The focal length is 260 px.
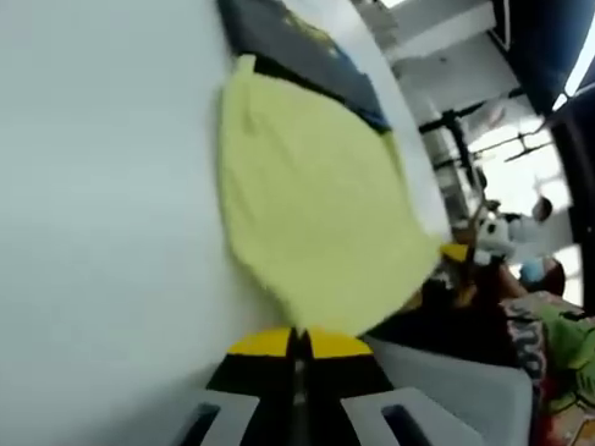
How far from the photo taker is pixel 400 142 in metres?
0.496

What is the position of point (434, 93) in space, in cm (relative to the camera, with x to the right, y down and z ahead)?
(247.0, -231.9, 379.0)

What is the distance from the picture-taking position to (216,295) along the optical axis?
0.434ft

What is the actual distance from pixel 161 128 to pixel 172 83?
0.128ft

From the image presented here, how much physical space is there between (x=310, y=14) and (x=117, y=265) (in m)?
0.512

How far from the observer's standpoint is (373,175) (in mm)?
312

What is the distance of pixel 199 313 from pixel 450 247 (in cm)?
39.9

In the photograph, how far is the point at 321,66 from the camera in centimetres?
29.9

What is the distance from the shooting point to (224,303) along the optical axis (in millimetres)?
134

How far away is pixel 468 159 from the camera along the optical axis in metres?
0.737

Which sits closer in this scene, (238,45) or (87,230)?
(87,230)

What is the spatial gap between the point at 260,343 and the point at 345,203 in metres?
0.171

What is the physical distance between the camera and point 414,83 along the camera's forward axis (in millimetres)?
3895

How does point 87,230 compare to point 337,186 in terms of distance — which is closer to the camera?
point 87,230

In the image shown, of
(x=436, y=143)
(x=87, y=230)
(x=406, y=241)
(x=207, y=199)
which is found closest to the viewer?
(x=87, y=230)

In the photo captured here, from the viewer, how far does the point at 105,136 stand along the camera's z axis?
4.04 inches

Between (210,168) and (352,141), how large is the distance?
20.3 cm

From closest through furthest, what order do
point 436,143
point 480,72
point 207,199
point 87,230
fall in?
point 87,230, point 207,199, point 436,143, point 480,72

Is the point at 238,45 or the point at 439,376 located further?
the point at 238,45

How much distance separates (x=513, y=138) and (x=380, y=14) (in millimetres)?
1701

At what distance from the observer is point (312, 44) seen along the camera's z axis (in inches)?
11.97

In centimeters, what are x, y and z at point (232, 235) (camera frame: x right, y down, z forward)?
(-3.8, 0.7, 14.8)

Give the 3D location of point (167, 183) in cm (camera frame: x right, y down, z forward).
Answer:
(-7.0, -2.1, 12.7)
